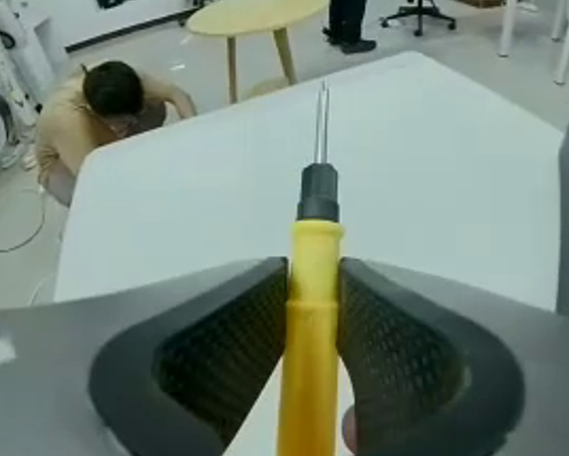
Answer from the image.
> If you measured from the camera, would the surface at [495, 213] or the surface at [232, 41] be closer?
The surface at [495, 213]
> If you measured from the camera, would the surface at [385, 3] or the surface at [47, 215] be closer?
The surface at [47, 215]
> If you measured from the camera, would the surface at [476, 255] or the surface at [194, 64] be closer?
The surface at [476, 255]
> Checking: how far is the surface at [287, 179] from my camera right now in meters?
0.37 meters
